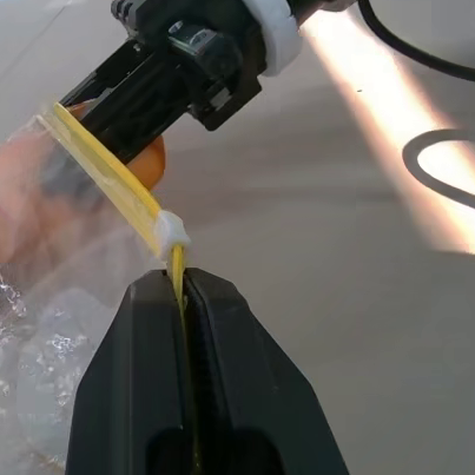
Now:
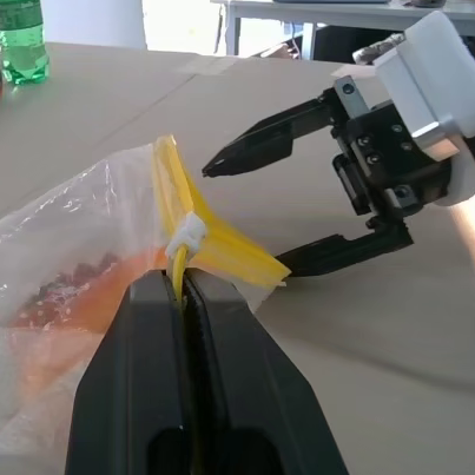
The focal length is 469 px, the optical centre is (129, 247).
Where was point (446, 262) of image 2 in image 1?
[326, 115]
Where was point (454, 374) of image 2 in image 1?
[345, 220]
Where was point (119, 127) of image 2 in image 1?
out of view
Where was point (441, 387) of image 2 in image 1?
[334, 237]
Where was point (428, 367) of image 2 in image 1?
[320, 222]
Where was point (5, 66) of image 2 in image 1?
out of view
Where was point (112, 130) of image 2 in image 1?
out of view
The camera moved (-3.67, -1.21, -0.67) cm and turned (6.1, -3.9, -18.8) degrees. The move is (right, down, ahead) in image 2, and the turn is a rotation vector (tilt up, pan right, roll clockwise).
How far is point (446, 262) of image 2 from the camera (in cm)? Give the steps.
Match in image 1: (326, 115)
Lens distortion: too large to triangulate
Depth ≈ 24.8 cm
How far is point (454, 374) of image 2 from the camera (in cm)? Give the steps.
Match in image 1: (345, 220)
Lens distortion: too large to triangulate
Depth ≈ 18.9 cm
